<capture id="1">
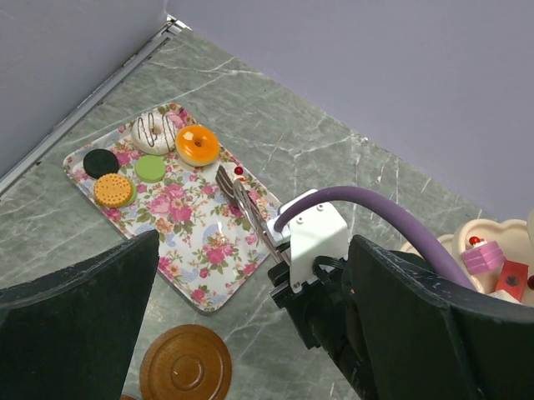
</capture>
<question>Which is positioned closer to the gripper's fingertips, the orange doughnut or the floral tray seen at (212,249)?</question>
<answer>floral tray</answer>
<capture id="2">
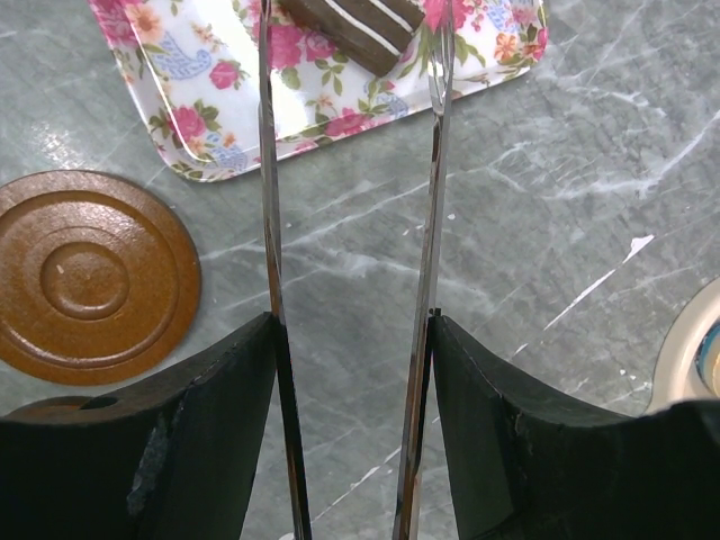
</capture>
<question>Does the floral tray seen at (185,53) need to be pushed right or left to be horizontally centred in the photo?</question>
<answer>right</answer>
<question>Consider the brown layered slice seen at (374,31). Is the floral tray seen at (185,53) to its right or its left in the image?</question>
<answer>left</answer>
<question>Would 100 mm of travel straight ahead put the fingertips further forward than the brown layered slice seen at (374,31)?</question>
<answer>no</answer>
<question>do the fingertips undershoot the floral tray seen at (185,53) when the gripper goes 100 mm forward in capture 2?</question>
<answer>yes</answer>
